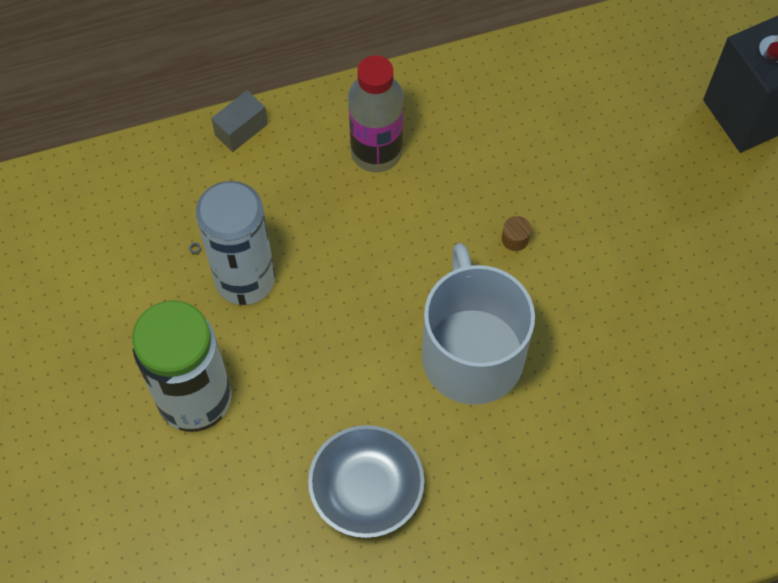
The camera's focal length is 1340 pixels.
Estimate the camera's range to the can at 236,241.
Roughly 105.2 centimeters.

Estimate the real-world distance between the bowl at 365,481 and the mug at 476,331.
Roughly 16.3 centimeters.

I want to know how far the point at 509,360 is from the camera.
Roughly 105.4 centimeters.

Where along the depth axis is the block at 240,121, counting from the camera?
Roughly 120.9 centimeters.

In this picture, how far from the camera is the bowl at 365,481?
Roughly 109.7 centimeters.

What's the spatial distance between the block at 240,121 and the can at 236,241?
Roughly 19.5 centimeters.

